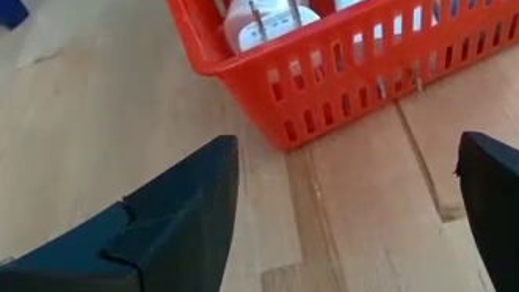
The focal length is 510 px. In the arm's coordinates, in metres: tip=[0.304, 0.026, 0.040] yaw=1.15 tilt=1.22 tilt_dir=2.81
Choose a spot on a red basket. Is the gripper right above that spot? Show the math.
Red basket: at (384, 32)
Spot straight below the gripper: (396, 286)
Offset right in the picture ≈ 0.010 m, after correcting for the viewing angle (in raw pixels, the point is left of the landing spot)
Offset up in the picture ≈ 0.059 m
Picture right, in the arm's axes = (cos(yaw), sin(yaw)) = (cos(1.15), sin(1.15)) = (0.408, 0.913)
Picture up, in the arm's axes = (-sin(yaw), cos(yaw)) = (-0.913, 0.408)
Move = offset right × picture right + offset up × picture up = 0.010 × (0.408, 0.913) + 0.059 × (-0.913, 0.408) = (-0.050, 0.033) m
Goal = tip + move = (0.304, 0.026) + (-0.050, 0.033) = (0.254, 0.059) m
Distance to move = √((-0.050)² + 0.033²) = 0.060 m
Lined up (within 0.02 m)? 0.060 ≥ 0.02, so no
